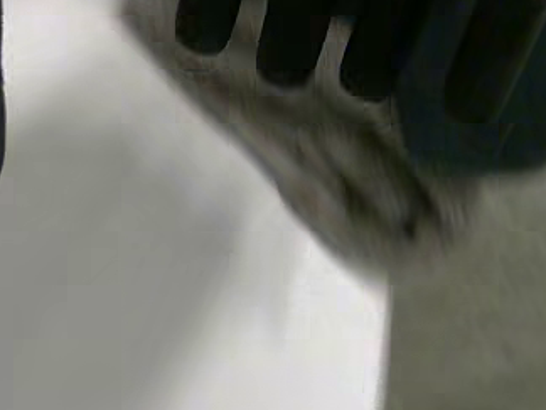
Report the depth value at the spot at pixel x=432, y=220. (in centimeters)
27.0 cm.
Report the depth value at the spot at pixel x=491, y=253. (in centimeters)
96.8 cm.
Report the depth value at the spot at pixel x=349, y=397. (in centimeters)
24.6 cm.
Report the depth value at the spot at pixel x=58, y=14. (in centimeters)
24.3 cm.
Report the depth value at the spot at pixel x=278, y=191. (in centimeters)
27.4 cm.
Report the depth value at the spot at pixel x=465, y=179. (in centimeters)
26.0 cm.
